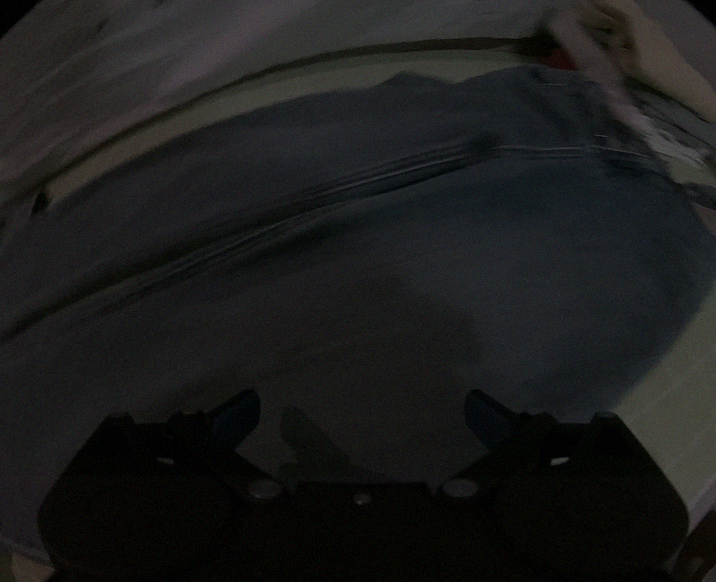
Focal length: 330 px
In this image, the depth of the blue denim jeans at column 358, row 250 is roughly 215 mm.
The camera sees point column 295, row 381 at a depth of 180 mm.
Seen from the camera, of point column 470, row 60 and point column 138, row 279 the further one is point column 470, row 60.
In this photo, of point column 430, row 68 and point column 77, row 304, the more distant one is point column 430, row 68.
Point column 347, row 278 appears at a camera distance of 208 mm.
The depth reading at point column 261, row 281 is 219 mm.
